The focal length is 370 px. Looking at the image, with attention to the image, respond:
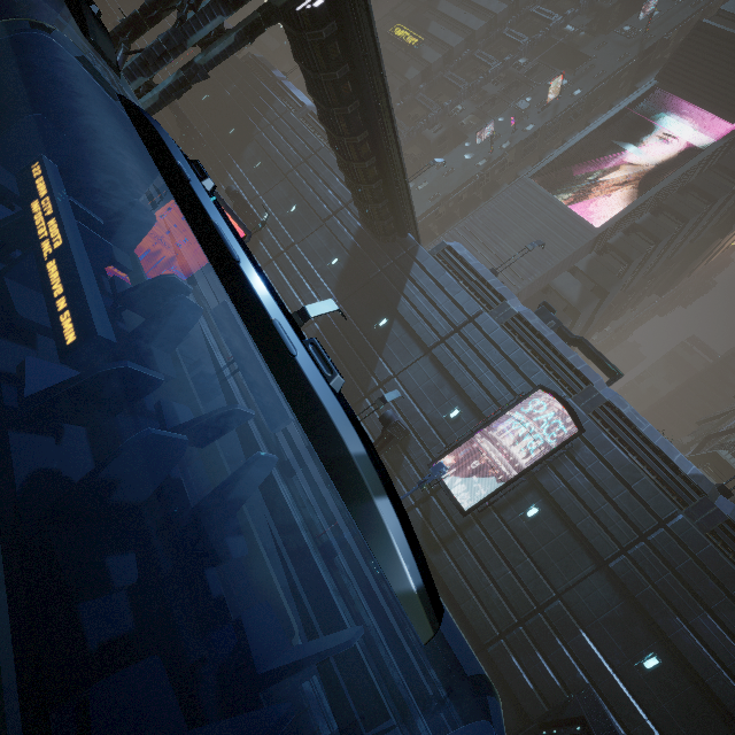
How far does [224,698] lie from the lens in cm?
264

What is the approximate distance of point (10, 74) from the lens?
14.1ft

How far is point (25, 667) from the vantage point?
3295 millimetres

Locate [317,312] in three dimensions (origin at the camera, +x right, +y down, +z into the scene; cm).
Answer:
(-108, -118, 795)

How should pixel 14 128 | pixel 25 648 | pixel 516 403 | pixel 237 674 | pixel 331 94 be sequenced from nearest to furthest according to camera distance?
1. pixel 237 674
2. pixel 25 648
3. pixel 14 128
4. pixel 331 94
5. pixel 516 403

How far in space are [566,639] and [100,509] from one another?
59.8ft

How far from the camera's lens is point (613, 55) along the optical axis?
3838 centimetres

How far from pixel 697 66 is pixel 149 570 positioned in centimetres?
5061

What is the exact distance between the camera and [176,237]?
23438 mm

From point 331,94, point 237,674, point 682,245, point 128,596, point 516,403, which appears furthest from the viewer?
point 682,245

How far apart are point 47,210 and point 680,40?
203 ft

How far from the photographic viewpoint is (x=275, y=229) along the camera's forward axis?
2581 cm

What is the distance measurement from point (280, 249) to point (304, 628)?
2183 centimetres

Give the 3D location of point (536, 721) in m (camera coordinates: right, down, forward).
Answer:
(6.30, 13.18, 13.67)

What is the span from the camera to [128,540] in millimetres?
2355

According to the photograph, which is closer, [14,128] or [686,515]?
[14,128]

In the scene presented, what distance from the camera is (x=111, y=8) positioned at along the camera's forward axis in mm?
45656

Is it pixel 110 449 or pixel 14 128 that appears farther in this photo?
pixel 14 128

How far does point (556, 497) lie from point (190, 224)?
17508mm

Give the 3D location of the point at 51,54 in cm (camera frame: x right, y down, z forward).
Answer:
(-374, -370, 435)

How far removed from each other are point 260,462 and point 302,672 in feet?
20.7

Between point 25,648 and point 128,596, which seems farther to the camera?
point 25,648

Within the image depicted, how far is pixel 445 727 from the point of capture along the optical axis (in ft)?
42.3
